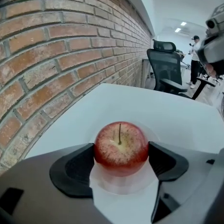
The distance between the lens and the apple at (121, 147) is 3 inches.
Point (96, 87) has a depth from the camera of 14 inches.
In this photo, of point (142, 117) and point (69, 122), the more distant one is point (69, 122).
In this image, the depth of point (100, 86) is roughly 15 inches.
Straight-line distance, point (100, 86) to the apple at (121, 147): 14 inches.
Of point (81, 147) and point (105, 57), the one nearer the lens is point (81, 147).
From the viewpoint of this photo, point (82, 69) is 11 inches away.
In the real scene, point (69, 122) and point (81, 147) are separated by 7 inches, point to point.
